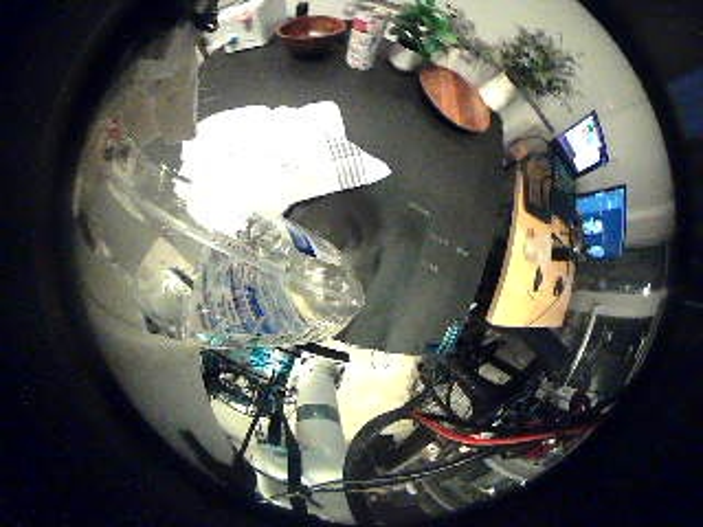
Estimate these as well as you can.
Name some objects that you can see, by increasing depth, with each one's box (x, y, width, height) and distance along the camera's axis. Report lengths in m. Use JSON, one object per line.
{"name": "white striped cloth", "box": [176, 101, 215, 134], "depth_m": 0.228}
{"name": "wooden plate", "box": [420, 66, 70, 66], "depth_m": 0.382}

